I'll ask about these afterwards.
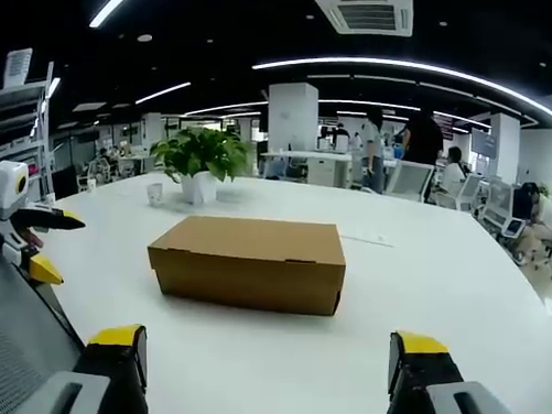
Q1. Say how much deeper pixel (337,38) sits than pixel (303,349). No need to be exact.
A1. 2.7 meters

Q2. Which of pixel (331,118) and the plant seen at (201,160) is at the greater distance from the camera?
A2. pixel (331,118)

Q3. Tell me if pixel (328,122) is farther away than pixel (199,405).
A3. yes

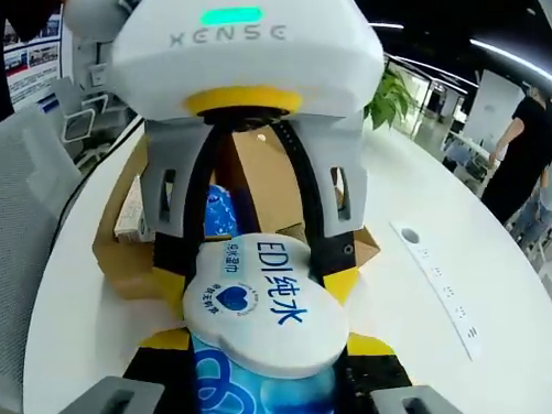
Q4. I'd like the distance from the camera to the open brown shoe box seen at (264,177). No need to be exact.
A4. 0.3 meters

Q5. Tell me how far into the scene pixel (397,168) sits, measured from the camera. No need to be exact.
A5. 0.6 meters

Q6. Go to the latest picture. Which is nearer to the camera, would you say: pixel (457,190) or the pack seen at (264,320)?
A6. the pack seen at (264,320)

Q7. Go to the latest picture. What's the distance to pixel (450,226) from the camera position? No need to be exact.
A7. 0.4 meters

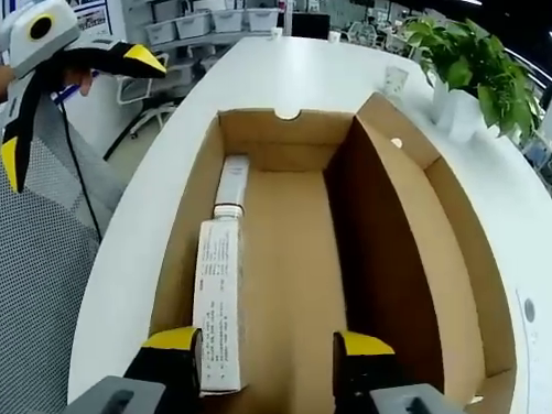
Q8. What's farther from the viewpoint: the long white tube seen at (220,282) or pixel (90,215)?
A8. pixel (90,215)

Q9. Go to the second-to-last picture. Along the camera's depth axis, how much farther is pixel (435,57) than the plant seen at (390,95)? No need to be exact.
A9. 3.3 meters

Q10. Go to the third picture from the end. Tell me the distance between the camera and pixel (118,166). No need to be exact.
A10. 5.2 meters

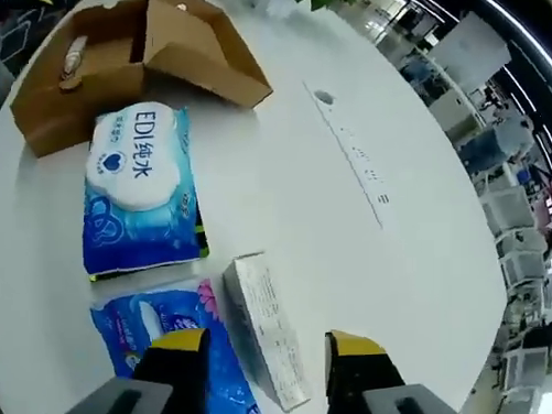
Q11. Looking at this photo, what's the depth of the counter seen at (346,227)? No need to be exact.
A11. 0.3 meters

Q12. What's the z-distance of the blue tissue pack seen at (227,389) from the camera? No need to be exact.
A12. 0.1 meters

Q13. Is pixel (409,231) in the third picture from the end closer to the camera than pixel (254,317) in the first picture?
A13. no

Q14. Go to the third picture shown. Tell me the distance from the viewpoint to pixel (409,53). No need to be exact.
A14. 4.1 meters

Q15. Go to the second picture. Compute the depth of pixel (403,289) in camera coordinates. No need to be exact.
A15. 0.3 meters

